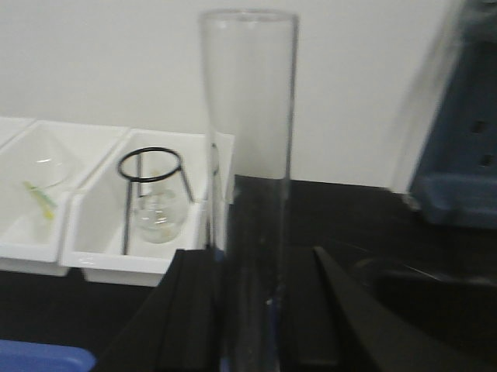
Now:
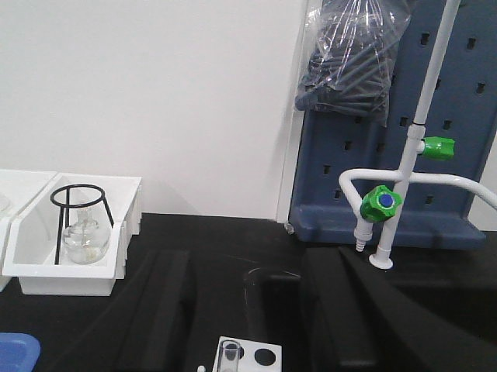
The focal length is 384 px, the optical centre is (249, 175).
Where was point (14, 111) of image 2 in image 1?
[74, 51]
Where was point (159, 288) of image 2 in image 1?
on the gripper
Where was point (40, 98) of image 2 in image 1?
[102, 35]
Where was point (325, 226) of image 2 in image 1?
[468, 206]
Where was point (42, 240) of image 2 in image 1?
[111, 214]
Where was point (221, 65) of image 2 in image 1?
out of view
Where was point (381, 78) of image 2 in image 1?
out of view
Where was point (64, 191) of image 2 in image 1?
[134, 157]
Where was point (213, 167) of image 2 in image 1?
[312, 120]
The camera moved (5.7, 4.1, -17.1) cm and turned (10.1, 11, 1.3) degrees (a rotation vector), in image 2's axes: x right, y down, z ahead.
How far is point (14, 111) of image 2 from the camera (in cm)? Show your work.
Match in image 1: (74, 51)
Lens distortion: small
Without the rotation = (74, 51) rotated by (-10.1, -11, -1.3) degrees = (-17, 118)
Shift in x = -17 - 14 = -31 px
Pixels from centre = -17 - 249 = -266 px
Depth = (focal length × move right - pixels from centre × move ahead) / shift = (384 × 5.7 - (-266) × (-17.1)) / (-31) = (2188.8 - 4548.6) / (-31) = -2359.8 / (-31) = 76.1 cm
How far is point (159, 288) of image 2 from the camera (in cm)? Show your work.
Match in image 1: it moves with the camera, so can't triangulate
Estimated depth ≈ 9.6 cm
